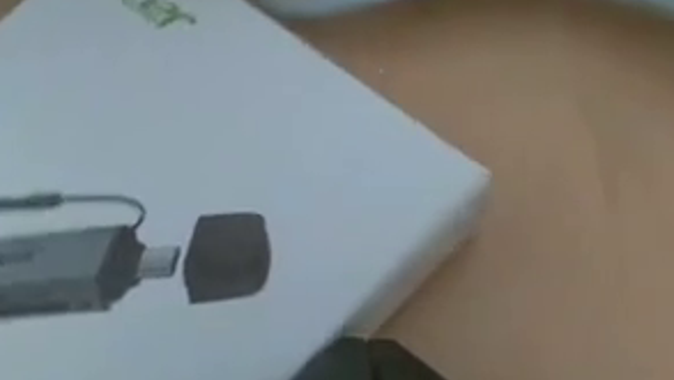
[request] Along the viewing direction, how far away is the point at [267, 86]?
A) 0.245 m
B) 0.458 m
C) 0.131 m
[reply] C)
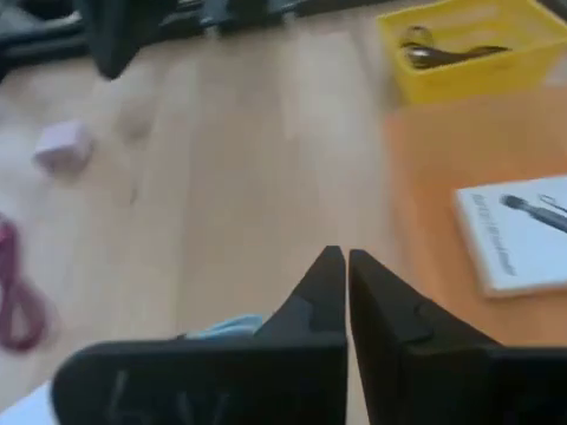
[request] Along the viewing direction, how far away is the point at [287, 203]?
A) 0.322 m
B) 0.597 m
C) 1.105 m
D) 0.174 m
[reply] A)
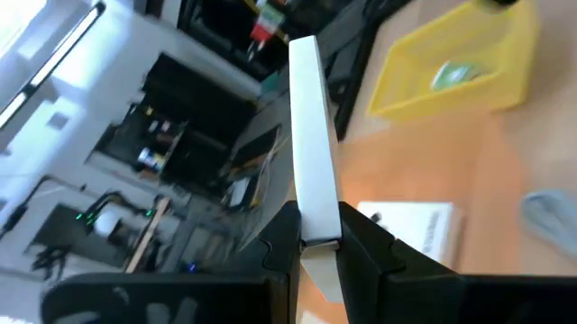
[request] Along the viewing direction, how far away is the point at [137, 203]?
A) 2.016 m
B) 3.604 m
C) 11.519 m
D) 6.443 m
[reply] B)
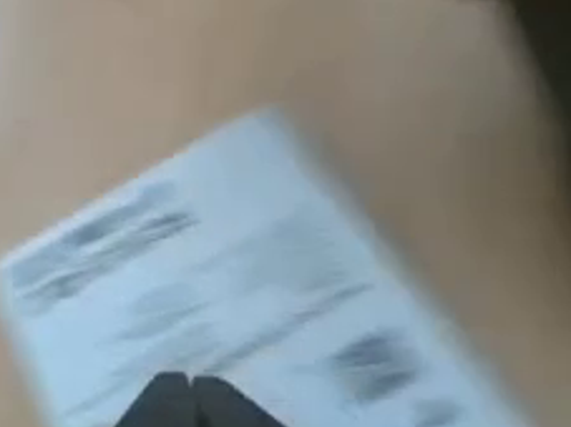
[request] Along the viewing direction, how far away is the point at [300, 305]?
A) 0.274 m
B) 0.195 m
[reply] B)
